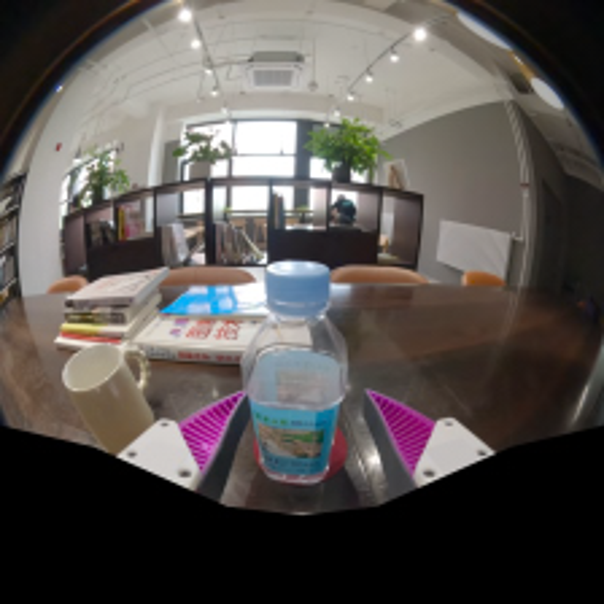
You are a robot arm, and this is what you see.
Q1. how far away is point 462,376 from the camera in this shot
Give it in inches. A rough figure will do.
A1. 11

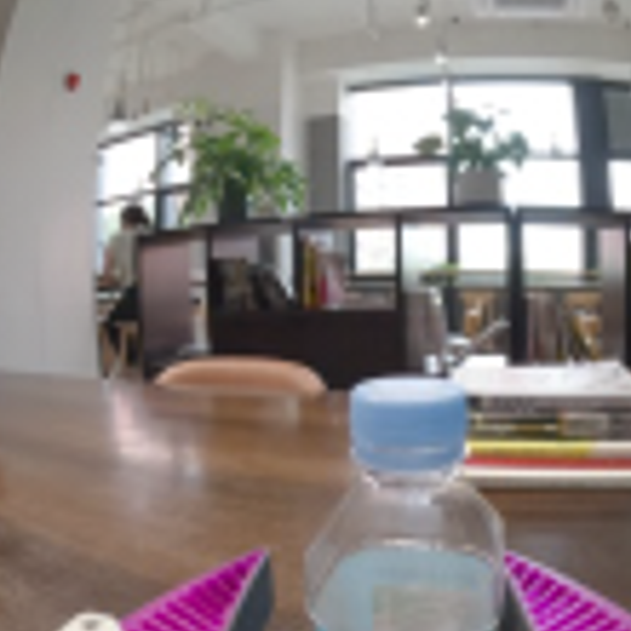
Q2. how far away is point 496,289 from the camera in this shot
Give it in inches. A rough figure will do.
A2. 201

